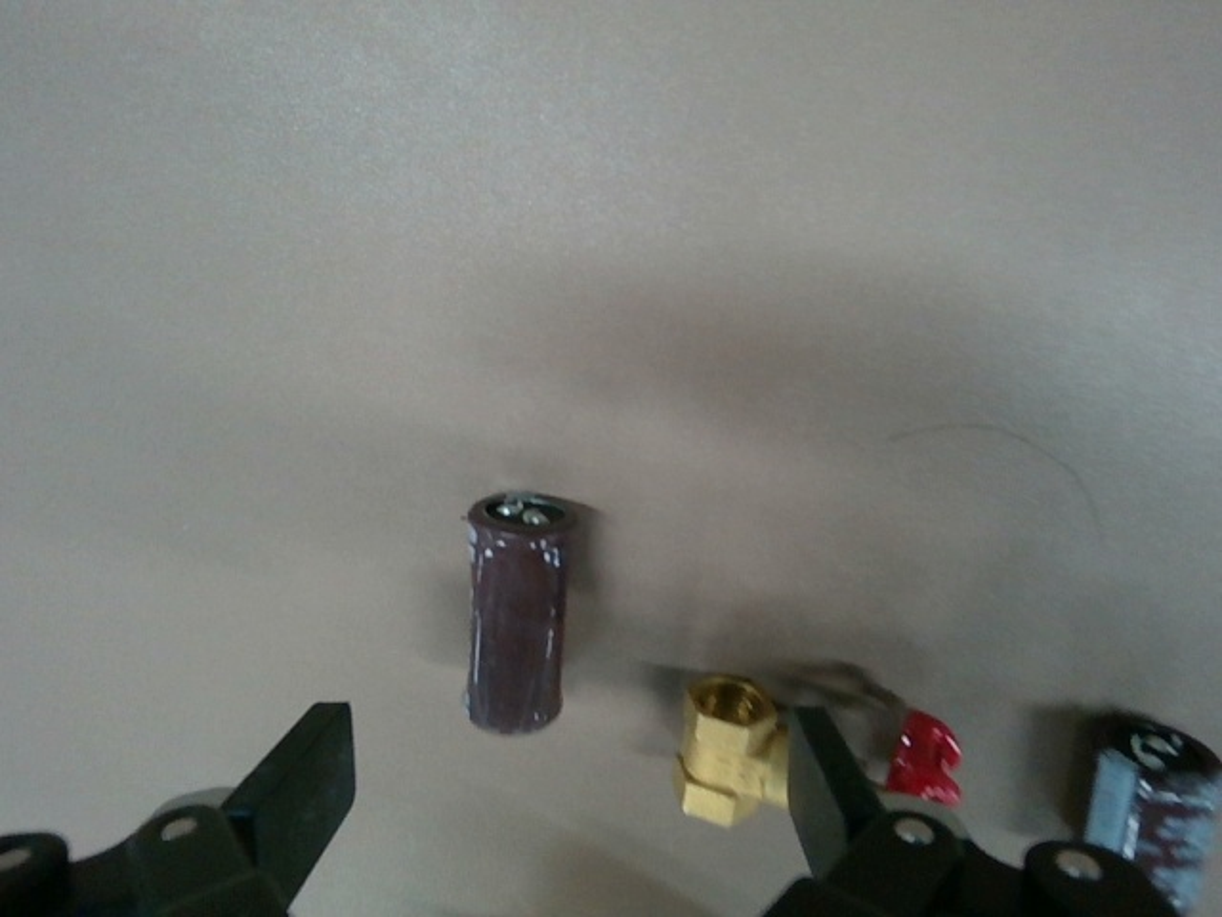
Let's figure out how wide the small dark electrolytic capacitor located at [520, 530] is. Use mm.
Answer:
24mm
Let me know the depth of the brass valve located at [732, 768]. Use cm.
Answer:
20.7cm
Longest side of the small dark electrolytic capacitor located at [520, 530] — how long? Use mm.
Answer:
66mm
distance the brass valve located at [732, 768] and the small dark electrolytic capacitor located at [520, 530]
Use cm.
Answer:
9.1cm
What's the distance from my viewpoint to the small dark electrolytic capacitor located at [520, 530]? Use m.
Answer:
0.190m
